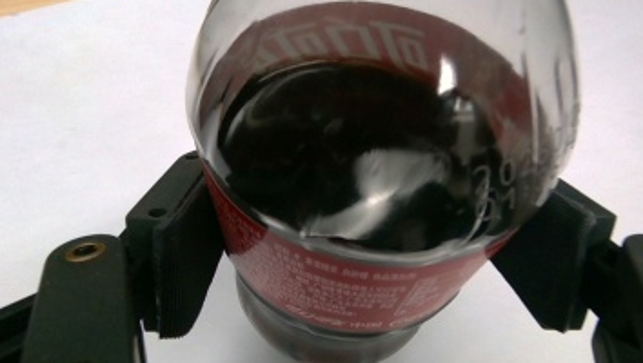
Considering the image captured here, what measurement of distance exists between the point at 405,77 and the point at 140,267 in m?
0.06

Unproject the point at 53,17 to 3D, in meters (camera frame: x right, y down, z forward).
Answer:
(-0.183, -0.113, 0.264)

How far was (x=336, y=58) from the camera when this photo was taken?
2.55 inches

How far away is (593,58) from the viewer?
279mm

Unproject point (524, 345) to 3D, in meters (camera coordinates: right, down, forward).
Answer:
(0.084, 0.068, 0.165)

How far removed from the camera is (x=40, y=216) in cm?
18.2

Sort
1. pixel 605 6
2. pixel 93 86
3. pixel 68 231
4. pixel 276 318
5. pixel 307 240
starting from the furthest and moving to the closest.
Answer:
1. pixel 605 6
2. pixel 93 86
3. pixel 68 231
4. pixel 276 318
5. pixel 307 240

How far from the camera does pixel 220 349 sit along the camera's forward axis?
15.6 cm

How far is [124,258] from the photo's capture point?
6.9 cm

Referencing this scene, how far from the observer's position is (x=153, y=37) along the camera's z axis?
10.21 inches

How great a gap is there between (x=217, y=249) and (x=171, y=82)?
0.569ft

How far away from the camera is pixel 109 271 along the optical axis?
6.6 cm

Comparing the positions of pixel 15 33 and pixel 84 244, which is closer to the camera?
pixel 84 244

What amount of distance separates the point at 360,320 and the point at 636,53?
0.33m

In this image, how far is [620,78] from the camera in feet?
0.88

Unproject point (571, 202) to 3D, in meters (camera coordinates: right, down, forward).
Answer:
(0.050, 0.004, 0.078)

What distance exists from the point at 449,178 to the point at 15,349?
74 millimetres

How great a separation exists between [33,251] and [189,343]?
0.271 ft

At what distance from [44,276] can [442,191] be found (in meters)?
0.07

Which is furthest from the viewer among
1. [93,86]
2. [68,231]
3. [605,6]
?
[605,6]

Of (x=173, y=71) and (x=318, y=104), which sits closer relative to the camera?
(x=318, y=104)

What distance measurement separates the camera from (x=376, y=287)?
0.215ft
